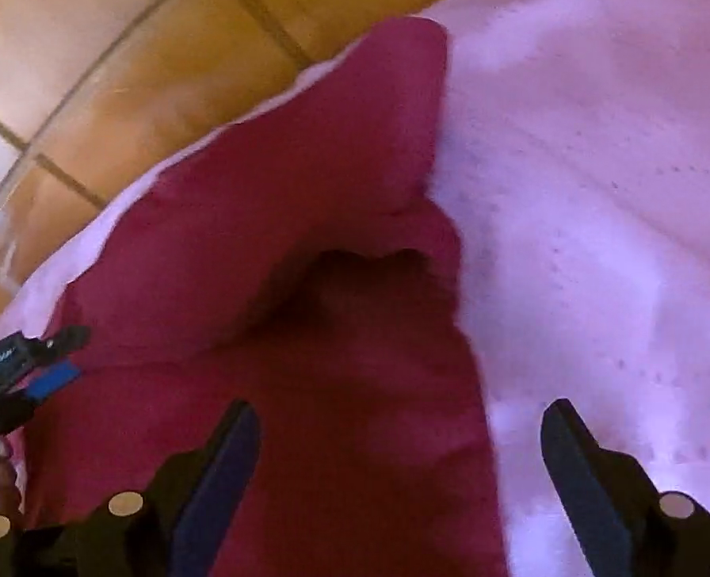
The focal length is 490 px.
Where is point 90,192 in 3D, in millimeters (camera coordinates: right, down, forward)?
(-362, -128, 588)

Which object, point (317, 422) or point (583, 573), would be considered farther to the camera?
point (317, 422)

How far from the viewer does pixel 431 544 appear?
0.483ft

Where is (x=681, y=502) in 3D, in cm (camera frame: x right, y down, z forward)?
(5.7, 3.9, 6.7)

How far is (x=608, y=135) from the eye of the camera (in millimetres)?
181

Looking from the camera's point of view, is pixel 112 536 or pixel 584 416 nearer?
pixel 112 536

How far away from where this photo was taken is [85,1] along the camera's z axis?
358 mm

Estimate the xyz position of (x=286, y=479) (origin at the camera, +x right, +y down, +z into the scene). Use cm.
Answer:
(-2.9, 7.9, 19.2)

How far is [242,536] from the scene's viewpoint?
0.609ft

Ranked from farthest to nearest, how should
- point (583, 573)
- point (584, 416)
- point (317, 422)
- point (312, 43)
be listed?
point (312, 43) → point (317, 422) → point (584, 416) → point (583, 573)

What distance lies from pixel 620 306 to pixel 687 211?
4.6 cm

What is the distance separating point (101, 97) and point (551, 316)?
1.670ft

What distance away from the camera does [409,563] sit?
0.147 metres

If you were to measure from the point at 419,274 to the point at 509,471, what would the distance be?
94 millimetres

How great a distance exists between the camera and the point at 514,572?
128mm

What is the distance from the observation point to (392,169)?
0.234 meters

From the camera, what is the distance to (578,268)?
165 millimetres

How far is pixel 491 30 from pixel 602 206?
148mm

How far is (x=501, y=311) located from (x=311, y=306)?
0.324ft

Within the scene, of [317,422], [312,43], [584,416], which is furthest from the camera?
[312,43]

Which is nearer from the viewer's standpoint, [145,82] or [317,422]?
[317,422]

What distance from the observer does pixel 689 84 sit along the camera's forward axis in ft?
0.544

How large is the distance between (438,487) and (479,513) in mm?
18
